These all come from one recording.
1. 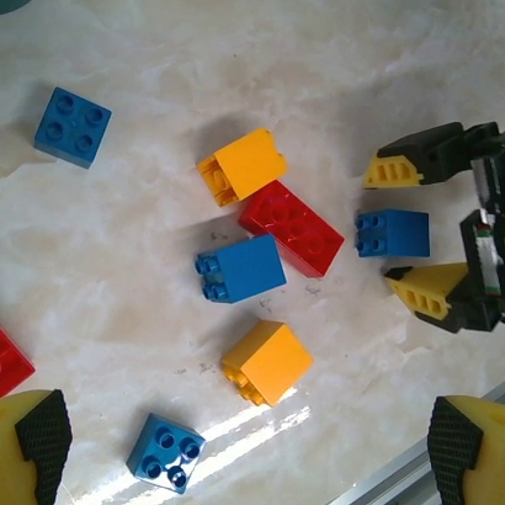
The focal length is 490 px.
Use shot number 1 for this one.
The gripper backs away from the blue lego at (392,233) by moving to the left.
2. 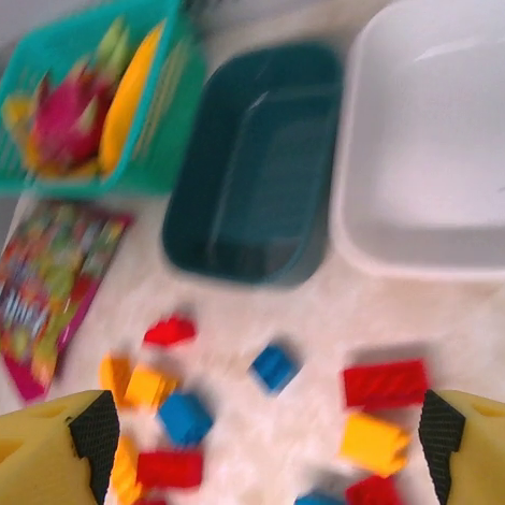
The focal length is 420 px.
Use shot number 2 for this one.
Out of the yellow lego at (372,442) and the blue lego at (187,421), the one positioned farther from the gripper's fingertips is the blue lego.
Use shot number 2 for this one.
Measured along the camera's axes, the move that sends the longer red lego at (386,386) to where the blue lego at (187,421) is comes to 6.4 inches left, 2.1 inches down and 2.6 inches forward.
